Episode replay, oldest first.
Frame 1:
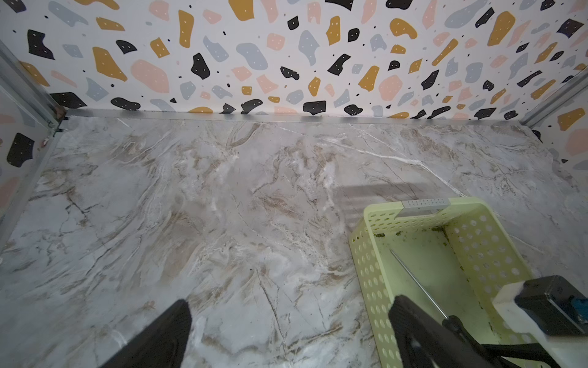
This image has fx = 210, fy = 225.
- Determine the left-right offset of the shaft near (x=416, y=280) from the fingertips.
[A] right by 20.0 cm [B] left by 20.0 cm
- A
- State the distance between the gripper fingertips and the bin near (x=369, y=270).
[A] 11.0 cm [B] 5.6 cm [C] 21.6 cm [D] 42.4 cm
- C
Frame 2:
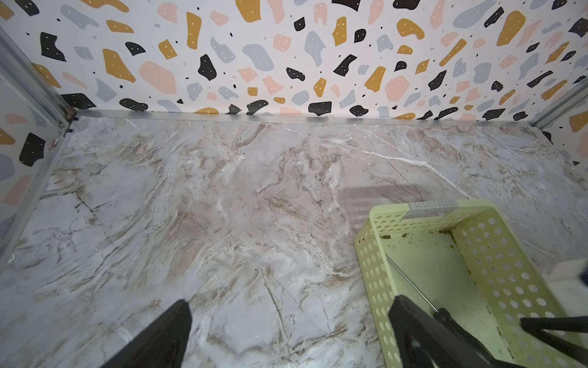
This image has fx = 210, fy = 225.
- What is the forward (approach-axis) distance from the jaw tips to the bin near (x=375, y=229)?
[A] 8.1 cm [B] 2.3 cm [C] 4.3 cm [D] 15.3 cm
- D
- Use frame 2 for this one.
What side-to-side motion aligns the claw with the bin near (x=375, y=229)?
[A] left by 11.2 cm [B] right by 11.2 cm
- B
